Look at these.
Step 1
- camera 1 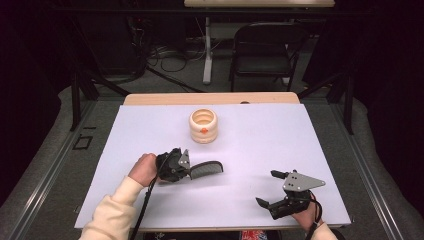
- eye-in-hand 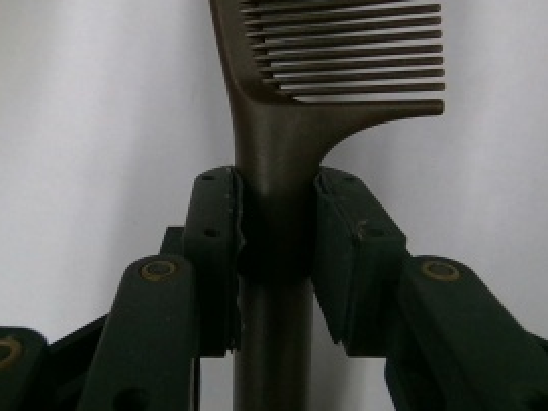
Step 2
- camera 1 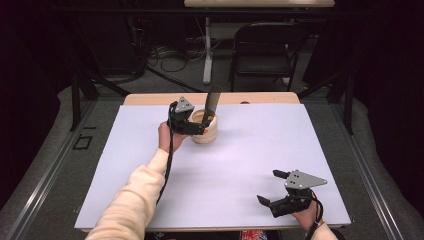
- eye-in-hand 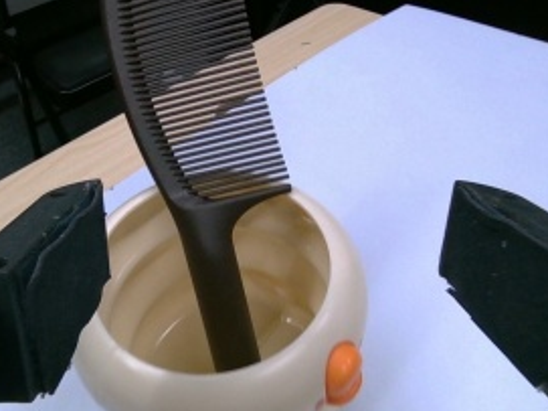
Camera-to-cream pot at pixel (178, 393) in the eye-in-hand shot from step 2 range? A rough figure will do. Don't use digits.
Twelve centimetres.
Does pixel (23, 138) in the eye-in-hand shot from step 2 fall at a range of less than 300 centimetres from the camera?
Yes.
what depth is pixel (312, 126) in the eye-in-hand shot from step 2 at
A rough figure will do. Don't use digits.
Thirty-five centimetres.
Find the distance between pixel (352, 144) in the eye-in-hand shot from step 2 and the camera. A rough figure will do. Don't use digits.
Thirty-three centimetres.
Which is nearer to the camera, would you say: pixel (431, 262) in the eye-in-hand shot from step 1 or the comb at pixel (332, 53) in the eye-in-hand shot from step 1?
Pixel (431, 262) in the eye-in-hand shot from step 1.
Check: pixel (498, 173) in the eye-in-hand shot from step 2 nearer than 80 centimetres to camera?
Yes.
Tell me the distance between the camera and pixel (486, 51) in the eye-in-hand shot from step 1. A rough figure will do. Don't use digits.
Twelve centimetres.
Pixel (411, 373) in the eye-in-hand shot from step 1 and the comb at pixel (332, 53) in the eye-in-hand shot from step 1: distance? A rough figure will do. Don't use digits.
Seven centimetres.
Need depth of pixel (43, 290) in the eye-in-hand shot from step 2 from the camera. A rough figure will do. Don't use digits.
Seven centimetres.
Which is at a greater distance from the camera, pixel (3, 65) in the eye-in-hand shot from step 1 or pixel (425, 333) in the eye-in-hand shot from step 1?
Pixel (3, 65) in the eye-in-hand shot from step 1.
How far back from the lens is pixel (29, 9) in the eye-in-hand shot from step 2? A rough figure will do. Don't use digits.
One hundred two centimetres.
